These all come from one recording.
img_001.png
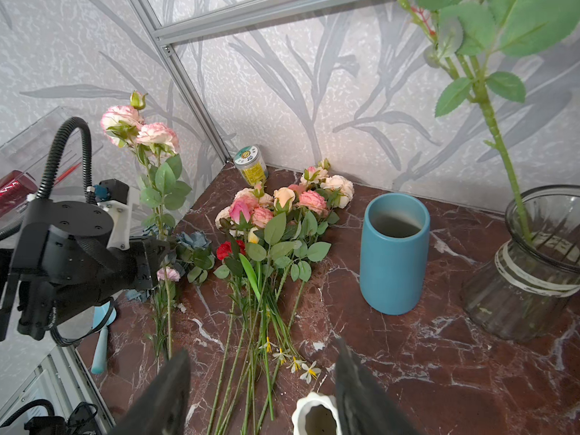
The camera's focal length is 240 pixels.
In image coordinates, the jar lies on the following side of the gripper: right.
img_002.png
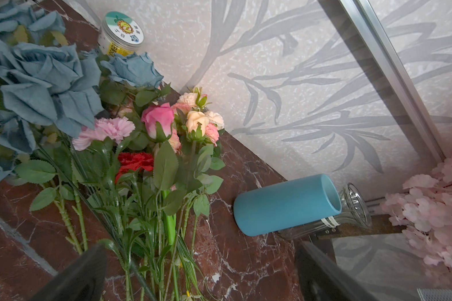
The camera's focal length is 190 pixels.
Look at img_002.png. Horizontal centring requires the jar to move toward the right.
